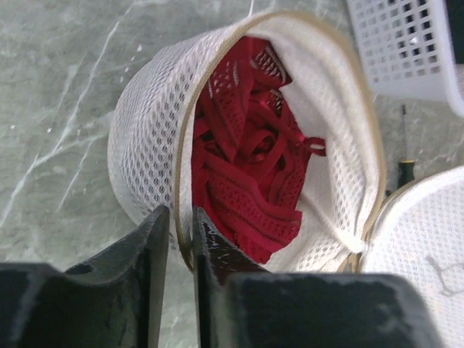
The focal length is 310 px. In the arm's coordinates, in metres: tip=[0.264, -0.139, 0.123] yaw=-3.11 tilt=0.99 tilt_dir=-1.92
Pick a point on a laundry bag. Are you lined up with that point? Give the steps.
Laundry bag: at (301, 72)
Spot straight below the gripper: (116, 197)
Error right in the image ≈ 0.079 m
Error up in the image ≈ 0.079 m
Image right, in the arm's axes = (cos(yaw), sin(yaw)) = (cos(-3.11), sin(-3.11)) = (-1.000, -0.032)
Image up, in the arm's axes = (-sin(yaw), cos(yaw)) = (0.032, -1.000)
Move = error right * image right + error up * image up = 0.079 * (-1.000, -0.032) + 0.079 * (0.032, -1.000) = (-0.076, -0.082) m
New position = tip + move = (0.264, -0.139) + (-0.076, -0.082) = (0.188, -0.221) m
Length of the move = sqrt((-0.076)^2 + (-0.082)^2) = 0.112 m
Lined up (within 0.02 m)? 0.112 >= 0.02, so no
